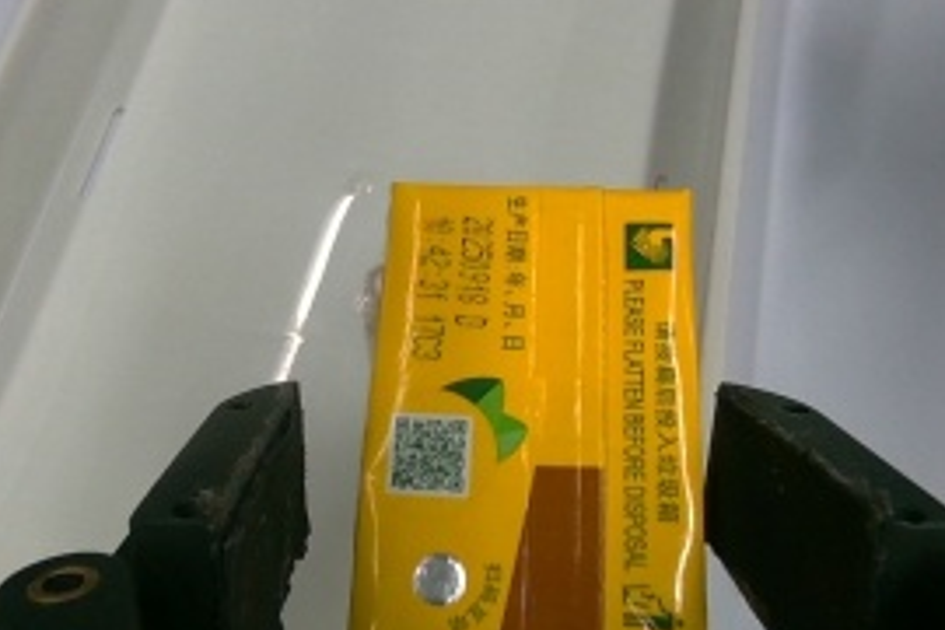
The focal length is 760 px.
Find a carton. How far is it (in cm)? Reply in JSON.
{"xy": [523, 460], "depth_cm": 9.2}
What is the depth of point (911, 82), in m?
0.225
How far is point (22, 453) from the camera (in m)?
0.211
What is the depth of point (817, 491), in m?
0.077
